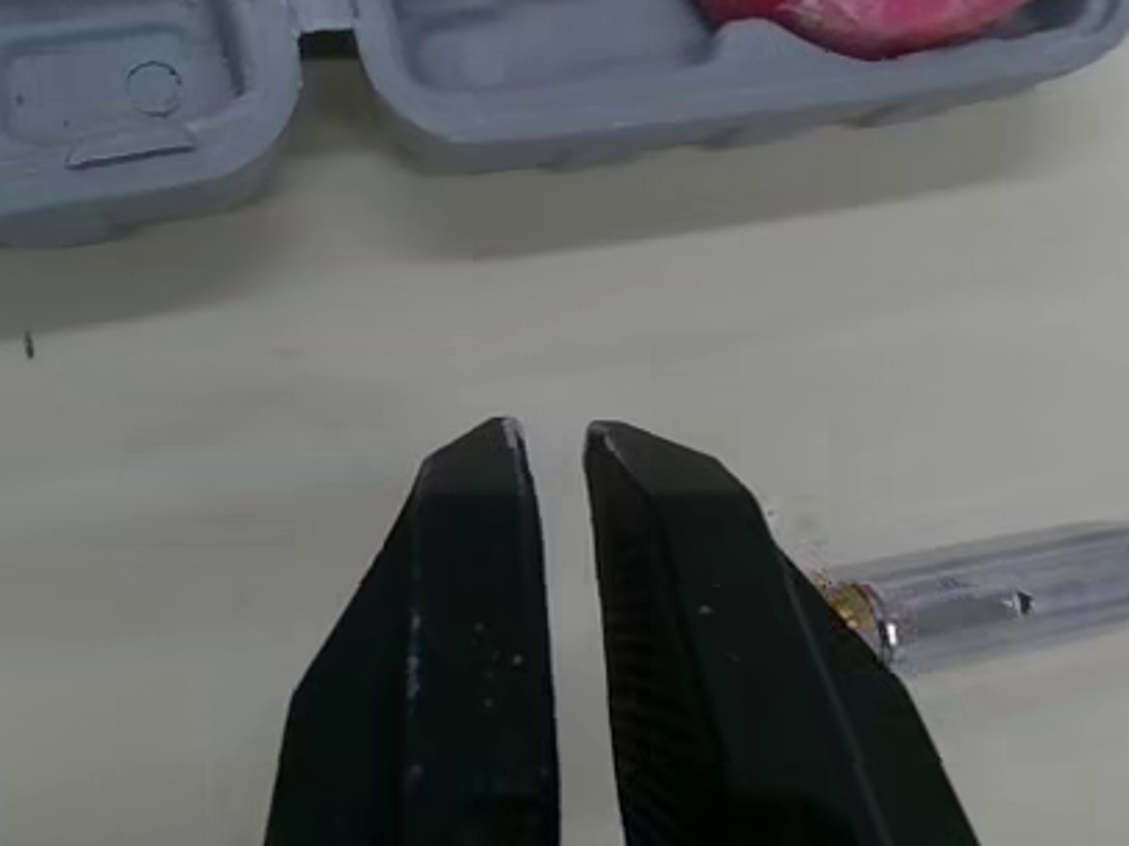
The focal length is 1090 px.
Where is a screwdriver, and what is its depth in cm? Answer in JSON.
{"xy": [932, 610], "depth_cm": 15.5}
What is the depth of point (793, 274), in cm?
16.7
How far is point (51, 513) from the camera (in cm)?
14.3
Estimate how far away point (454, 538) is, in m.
0.073
